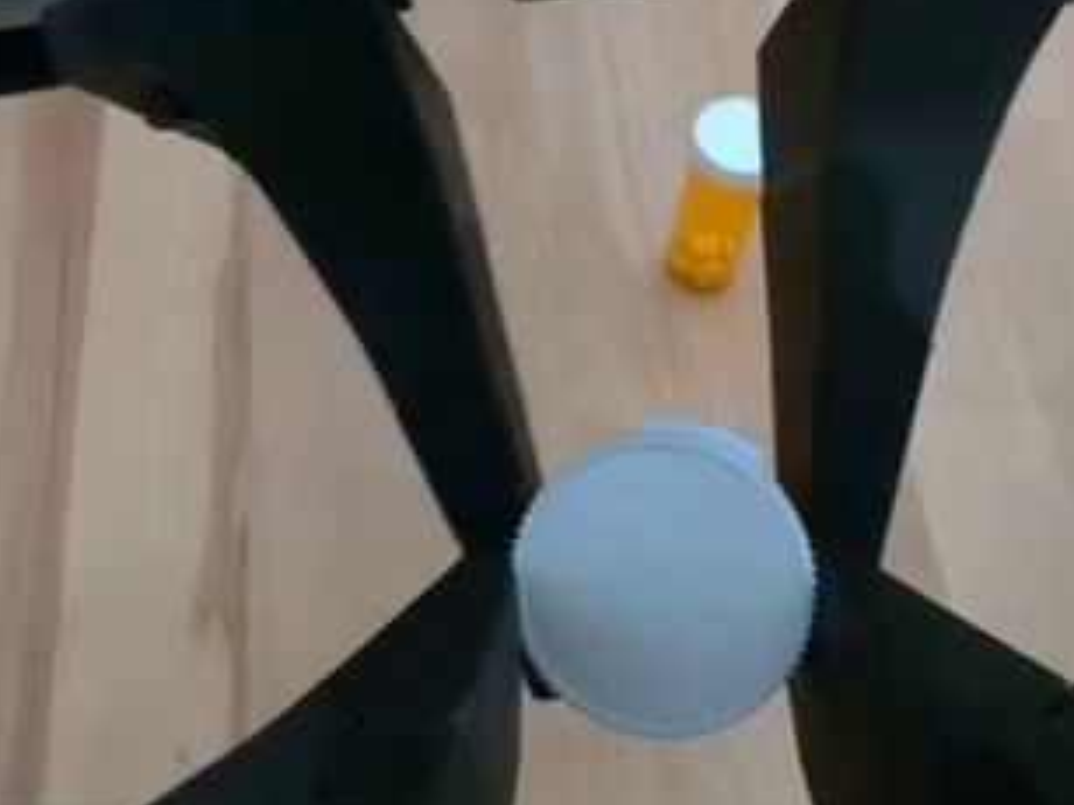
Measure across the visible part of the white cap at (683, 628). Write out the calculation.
Real size ≈ 2.6 cm
Opposite edges: (595, 451), (731, 724)
Size in pixels = √((731 − 595)² + (724 − 451)²) = 305 px
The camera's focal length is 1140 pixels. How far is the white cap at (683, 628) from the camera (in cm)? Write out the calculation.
Distance = focal length × real size ÷ size in pixels = 1140 × 2.6 ÷ 305 = 9.7 cm
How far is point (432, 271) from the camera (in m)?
0.11
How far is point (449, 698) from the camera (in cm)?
7.2
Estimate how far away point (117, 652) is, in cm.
28.3
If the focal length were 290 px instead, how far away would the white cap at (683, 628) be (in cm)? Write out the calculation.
Distance = focal length × real size ÷ size in pixels = 290 × 2.6 ÷ 305 = 2.5 cm
